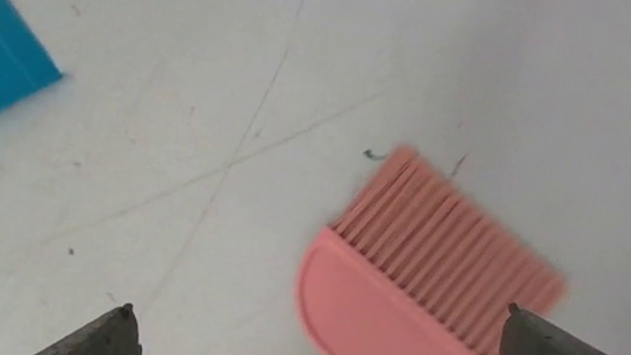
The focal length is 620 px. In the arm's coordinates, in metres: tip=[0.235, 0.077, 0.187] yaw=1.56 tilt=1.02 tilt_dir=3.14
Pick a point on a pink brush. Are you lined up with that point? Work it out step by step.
Pink brush: pixel (413, 275)
Spot straight below the gripper: (327, 326)
Gap right in the picture ≈ 0.046 m
Gap up in the picture ≈ 0.027 m
Picture right, in the arm's axes = (cos(yaw), sin(yaw)) = (cos(1.56), sin(1.56)) = (0.011, 1.000)
Picture up, in the arm's axes = (-sin(yaw), cos(yaw)) = (-1.000, 0.011)
Move = gap right × picture right + gap up × picture up = 0.046 × (0.011, 1.000) + 0.027 × (-1.000, 0.011) = (-0.026, 0.046) m
New position = tip + move = (0.235, 0.077) + (-0.026, 0.046) = (0.209, 0.123) m
Distance to move = √((-0.026)² + 0.046²) = 0.053 m
Lined up (within 0.02 m)? 0.053 ≥ 0.02, so no
